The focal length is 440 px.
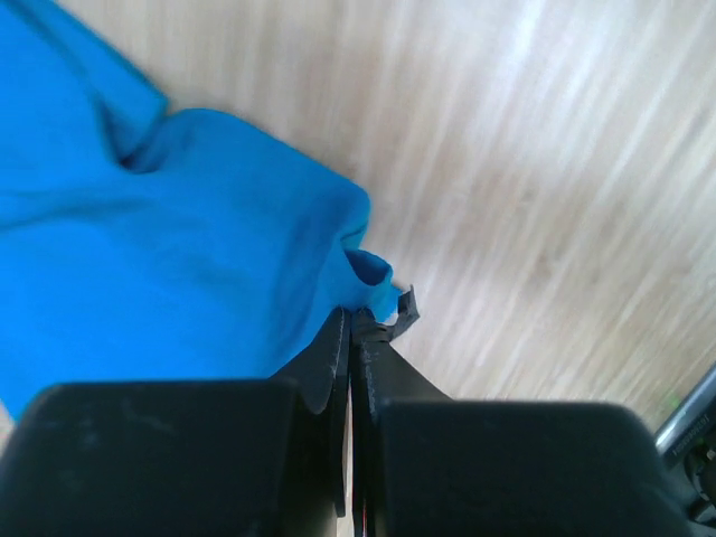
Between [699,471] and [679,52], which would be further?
[699,471]

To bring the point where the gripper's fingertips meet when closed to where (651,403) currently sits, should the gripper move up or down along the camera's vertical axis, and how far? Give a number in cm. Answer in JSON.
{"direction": "down", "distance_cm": 6.3}

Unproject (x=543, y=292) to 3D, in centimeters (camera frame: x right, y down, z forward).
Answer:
(9.9, 1.3, 23.4)

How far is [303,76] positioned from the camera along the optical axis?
0.201 metres

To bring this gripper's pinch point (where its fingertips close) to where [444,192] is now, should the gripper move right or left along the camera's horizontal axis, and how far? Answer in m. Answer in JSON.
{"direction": "right", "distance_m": 0.045}

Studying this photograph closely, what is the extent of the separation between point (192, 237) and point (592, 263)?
0.685ft

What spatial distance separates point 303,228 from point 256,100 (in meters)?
0.065

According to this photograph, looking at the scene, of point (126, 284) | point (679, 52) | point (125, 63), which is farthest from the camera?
point (126, 284)

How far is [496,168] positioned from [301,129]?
0.095 meters

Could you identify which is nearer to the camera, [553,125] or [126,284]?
[553,125]

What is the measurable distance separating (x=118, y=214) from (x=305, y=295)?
0.107 metres

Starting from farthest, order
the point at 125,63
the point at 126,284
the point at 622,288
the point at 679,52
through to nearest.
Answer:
the point at 126,284
the point at 622,288
the point at 125,63
the point at 679,52

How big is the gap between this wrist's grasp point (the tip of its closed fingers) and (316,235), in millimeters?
83

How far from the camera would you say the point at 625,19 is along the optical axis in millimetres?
177

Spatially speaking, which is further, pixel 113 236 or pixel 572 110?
pixel 113 236

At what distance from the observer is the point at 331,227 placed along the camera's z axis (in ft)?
0.719

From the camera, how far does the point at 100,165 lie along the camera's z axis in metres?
0.209

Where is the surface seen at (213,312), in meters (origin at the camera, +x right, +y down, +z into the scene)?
(-0.084, 0.026, 0.251)

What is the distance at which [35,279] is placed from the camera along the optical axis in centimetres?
25.4

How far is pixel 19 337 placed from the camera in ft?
0.908

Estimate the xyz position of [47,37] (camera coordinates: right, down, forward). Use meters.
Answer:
(-0.143, -0.106, 0.199)

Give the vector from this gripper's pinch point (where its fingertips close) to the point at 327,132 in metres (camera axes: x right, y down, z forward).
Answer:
(-0.013, -0.083, 0.062)

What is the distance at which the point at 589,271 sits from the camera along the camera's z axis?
226 millimetres

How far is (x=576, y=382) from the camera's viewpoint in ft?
0.845

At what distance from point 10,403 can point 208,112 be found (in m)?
0.263

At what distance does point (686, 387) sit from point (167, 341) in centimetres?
30.7

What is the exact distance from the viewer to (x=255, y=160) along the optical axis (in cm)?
21.1
